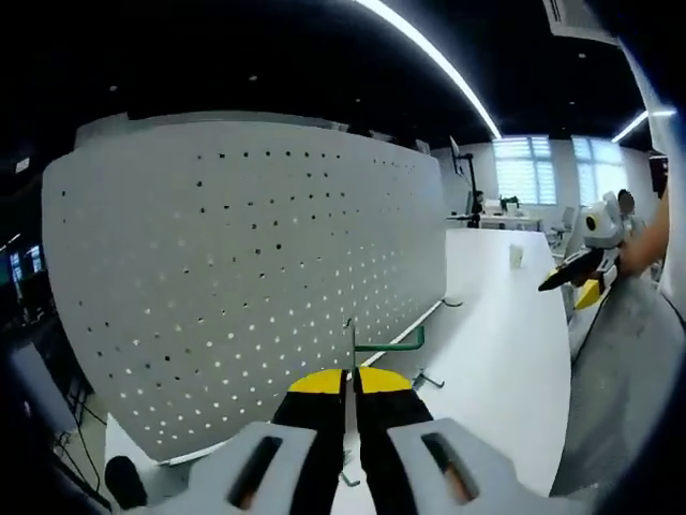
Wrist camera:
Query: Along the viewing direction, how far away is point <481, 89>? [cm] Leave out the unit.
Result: 235.8
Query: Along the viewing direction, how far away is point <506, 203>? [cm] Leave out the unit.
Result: 317.5
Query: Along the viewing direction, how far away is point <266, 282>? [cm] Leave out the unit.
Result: 23.3
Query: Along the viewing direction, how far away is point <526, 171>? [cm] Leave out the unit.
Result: 397.0
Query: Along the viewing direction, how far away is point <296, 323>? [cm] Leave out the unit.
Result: 26.4
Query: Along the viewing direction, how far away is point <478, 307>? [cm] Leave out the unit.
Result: 49.8
